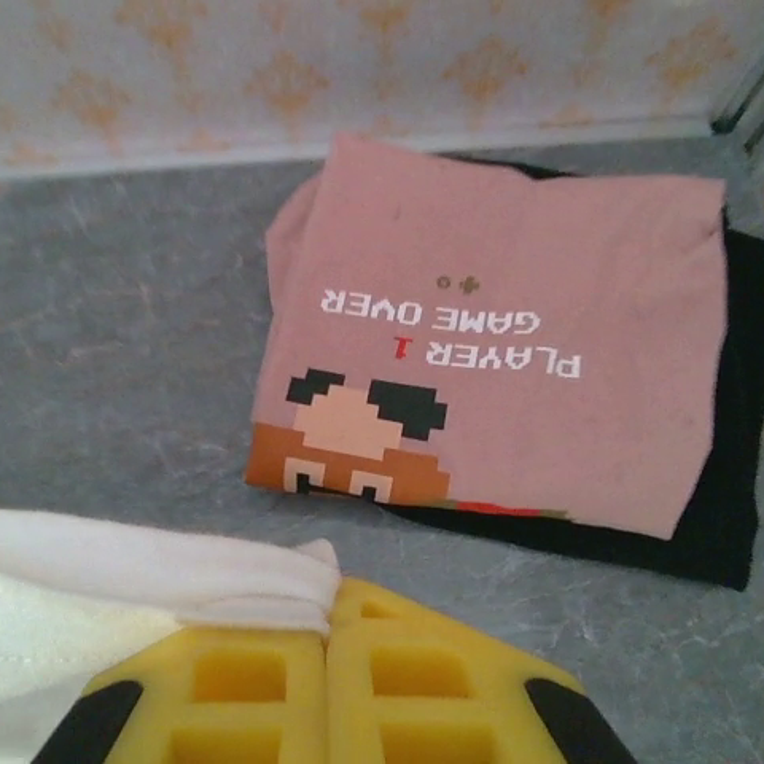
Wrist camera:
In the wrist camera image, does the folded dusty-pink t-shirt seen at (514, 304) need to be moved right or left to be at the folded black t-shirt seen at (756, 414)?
Right
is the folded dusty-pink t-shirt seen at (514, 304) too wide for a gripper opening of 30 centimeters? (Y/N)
N
